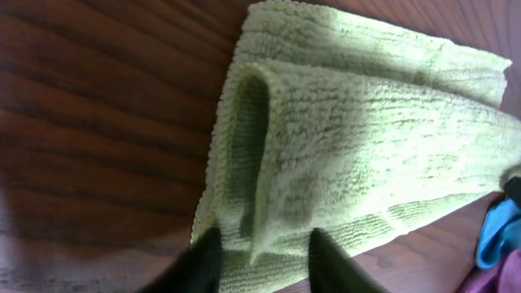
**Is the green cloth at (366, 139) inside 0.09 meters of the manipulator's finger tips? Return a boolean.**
True

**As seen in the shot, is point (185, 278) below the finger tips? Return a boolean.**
True

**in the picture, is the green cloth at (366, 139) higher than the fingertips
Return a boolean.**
True

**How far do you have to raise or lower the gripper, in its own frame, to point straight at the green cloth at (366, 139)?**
0.032 meters up

